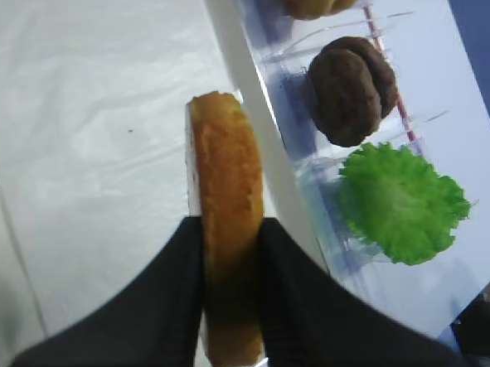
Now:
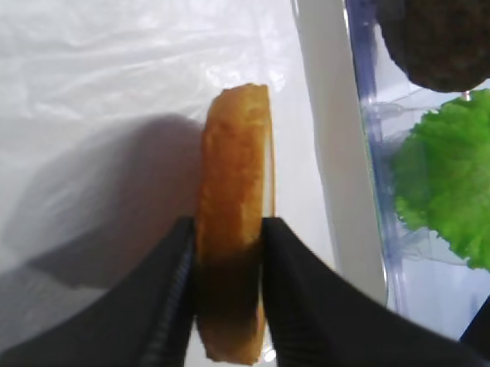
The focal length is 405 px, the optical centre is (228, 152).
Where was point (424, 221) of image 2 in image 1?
[366, 235]
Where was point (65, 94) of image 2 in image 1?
[117, 184]
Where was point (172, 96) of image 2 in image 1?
[172, 176]
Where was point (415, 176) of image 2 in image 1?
[352, 203]
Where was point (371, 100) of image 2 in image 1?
[313, 157]
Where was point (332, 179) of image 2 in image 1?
[287, 212]
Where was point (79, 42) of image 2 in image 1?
[121, 158]
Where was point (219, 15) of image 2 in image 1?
hidden
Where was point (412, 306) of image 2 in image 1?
[381, 302]
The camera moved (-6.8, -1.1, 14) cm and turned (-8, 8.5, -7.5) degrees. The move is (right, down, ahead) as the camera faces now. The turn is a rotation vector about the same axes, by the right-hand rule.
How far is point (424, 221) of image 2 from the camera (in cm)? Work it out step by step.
Match in image 1: (366, 235)
Lens distortion: small
Without the rotation = (366, 235) rotated by (8, -8.5, 7.5) degrees = (292, 188)
Shift in x = 292 - 424 = -132 px
Pixels from centre = 292 - 228 = 64 px
Depth = (focal length * move right - pixels from centre * move ahead) / shift = (405 * (-6.8) - 64 * 14) / (-132) = (-2754 - 896) / (-132) = -3650 / (-132) = 27.7 cm
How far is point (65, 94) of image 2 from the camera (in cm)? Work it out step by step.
Match in image 1: (117, 184)
Lens distortion: small
Without the rotation = (117, 184) rotated by (8, -8.5, 7.5) degrees = (49, 108)
Shift in x = 49 - 65 = -16 px
Pixels from centre = 49 - 228 = -179 px
Depth = (focal length * move right - pixels from centre * move ahead) / shift = (405 * (-6.8) - (-179) * 14) / (-16) = (-2754 - (-2506)) / (-16) = -248 / (-16) = 15.5 cm
